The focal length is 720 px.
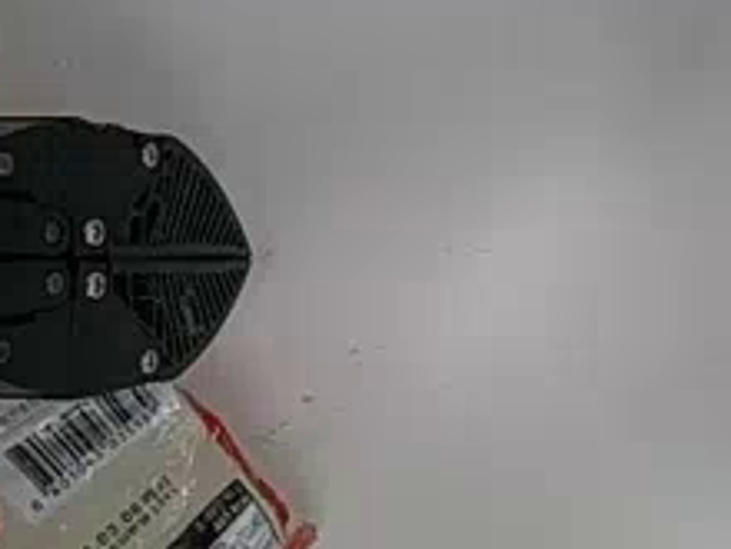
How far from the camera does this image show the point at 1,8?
19.0cm

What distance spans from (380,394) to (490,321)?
0.183ft

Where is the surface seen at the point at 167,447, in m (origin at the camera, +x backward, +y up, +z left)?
(-0.210, -0.048, 0.054)

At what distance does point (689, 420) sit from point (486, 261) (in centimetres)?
18.3

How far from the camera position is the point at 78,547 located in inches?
7.66

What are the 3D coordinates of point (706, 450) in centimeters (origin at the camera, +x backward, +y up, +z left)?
(-39.3, -10.1, -19.5)

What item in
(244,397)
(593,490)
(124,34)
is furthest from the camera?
(593,490)

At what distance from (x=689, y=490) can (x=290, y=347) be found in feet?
0.891

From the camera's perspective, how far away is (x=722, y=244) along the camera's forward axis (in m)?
0.367

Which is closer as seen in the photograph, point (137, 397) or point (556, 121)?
point (137, 397)

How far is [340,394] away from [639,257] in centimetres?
16.4

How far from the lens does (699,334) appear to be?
37.1 centimetres

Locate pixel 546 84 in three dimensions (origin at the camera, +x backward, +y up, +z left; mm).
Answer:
(-283, 77, -74)

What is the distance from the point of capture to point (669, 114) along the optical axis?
326mm

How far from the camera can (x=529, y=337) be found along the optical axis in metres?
0.304

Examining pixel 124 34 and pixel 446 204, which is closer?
pixel 124 34

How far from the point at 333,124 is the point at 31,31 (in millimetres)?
88

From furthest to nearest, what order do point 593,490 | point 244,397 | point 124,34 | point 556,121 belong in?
point 593,490 → point 556,121 → point 244,397 → point 124,34

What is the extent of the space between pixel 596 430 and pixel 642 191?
0.117 metres

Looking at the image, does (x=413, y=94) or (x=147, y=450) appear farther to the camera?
(x=413, y=94)

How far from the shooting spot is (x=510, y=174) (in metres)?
0.283

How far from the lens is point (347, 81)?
240 mm

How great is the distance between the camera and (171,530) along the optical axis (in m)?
0.210
